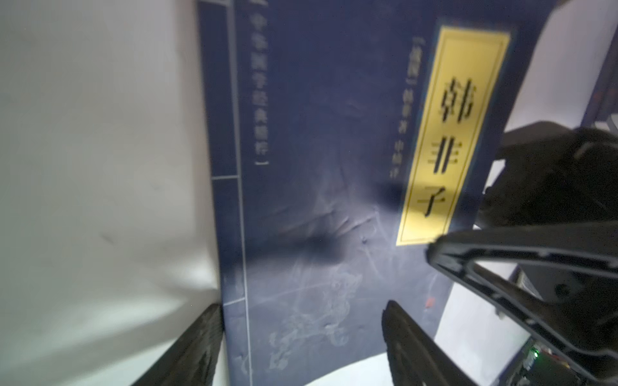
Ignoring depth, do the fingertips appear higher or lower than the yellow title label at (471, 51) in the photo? Lower.
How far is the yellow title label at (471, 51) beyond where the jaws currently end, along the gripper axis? Roughly 3.7 centimeters.
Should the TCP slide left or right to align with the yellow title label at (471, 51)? Right.
